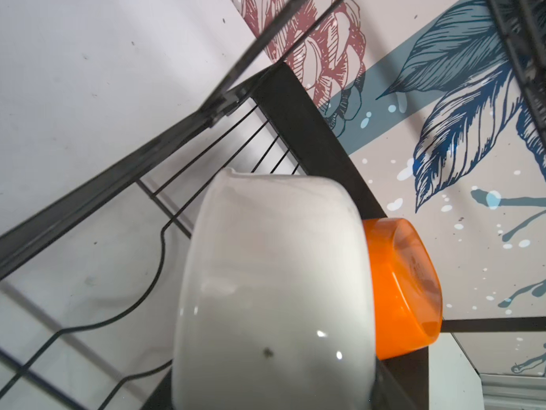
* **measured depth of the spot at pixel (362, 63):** 362 millimetres
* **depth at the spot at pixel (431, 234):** 458 millimetres
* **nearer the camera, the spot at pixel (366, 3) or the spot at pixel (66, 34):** the spot at pixel (66, 34)
